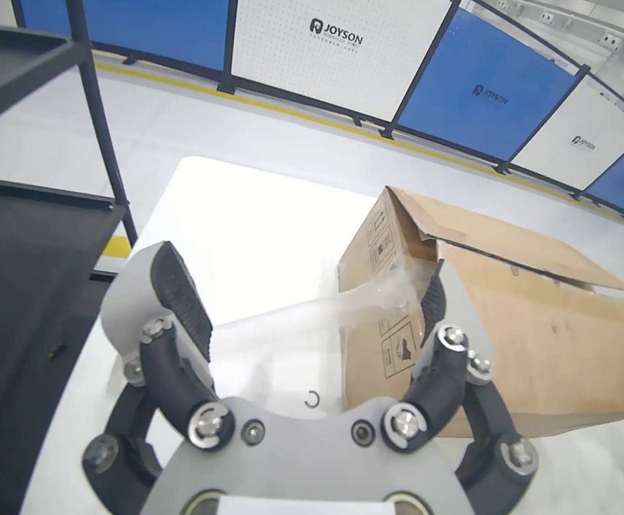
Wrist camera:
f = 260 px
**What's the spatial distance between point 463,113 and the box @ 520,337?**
290.5 cm.

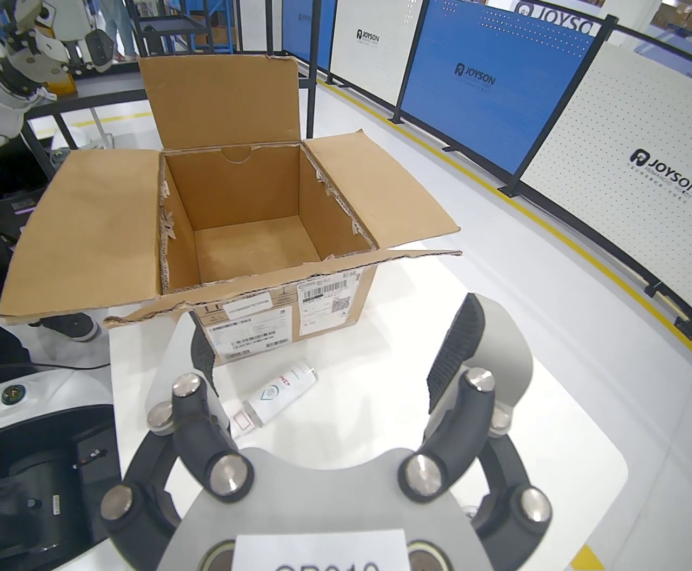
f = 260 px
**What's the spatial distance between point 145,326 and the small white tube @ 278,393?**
22.2 cm.

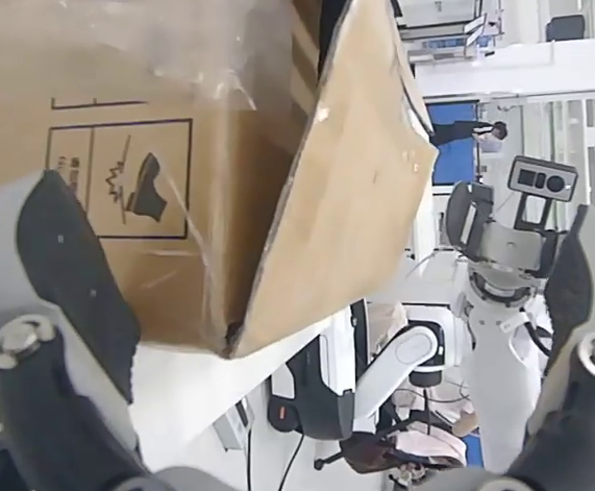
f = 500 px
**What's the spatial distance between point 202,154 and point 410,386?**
227.2 cm.

